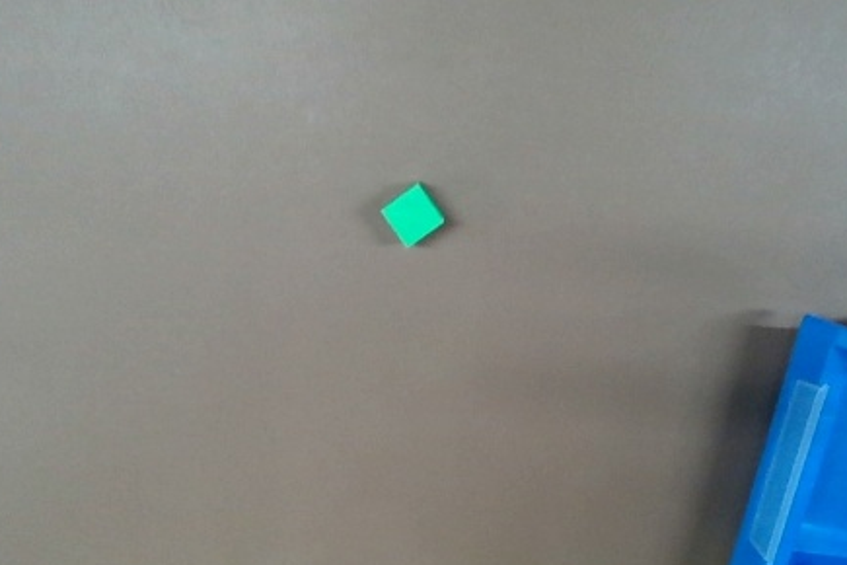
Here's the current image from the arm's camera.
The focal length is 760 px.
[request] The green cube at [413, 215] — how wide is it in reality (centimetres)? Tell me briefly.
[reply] About 3.7 cm, judging by the image.
